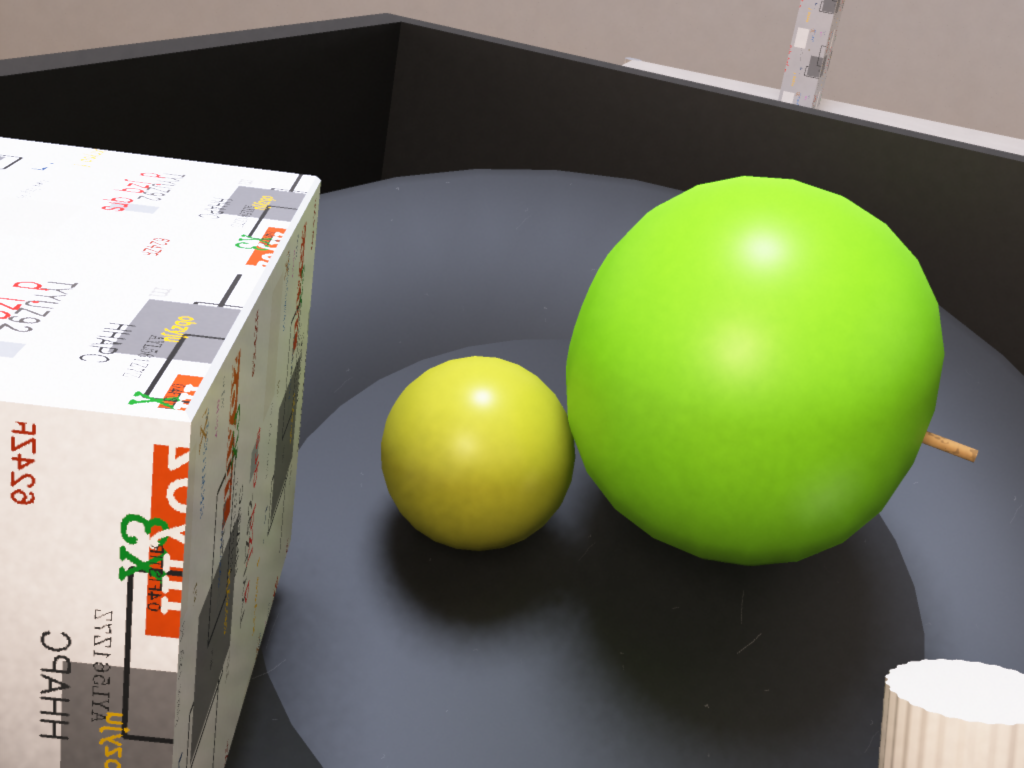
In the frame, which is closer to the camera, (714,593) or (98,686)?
(98,686)

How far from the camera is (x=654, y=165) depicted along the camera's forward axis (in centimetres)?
43.6

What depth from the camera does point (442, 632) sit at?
0.921ft

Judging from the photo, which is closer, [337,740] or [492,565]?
[337,740]

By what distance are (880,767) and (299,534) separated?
12.4 cm

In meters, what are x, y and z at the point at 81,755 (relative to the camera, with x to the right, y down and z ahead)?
(-0.048, 0.041, 0.157)

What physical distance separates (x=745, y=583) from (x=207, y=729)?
0.15 metres

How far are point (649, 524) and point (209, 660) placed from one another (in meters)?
0.11

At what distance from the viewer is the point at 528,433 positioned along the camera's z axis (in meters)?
0.27

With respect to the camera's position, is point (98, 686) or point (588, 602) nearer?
point (98, 686)

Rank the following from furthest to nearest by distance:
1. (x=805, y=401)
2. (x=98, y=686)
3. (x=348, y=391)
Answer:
(x=348, y=391), (x=805, y=401), (x=98, y=686)

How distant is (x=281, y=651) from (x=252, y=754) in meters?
0.02

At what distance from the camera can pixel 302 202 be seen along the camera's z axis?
0.770ft

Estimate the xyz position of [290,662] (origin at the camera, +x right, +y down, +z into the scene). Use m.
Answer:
(-0.043, 0.054, 0.272)

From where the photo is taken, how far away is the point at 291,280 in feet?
0.74

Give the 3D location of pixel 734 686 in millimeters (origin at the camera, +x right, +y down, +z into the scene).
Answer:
(45, 61, 281)

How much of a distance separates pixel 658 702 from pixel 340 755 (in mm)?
63

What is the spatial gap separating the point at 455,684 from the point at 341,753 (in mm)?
26

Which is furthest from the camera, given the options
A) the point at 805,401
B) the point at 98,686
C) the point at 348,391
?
the point at 348,391

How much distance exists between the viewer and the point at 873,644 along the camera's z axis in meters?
0.29

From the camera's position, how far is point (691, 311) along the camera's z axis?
248 mm

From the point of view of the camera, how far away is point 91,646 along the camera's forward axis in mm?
152

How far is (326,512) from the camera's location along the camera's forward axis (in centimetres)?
29.7
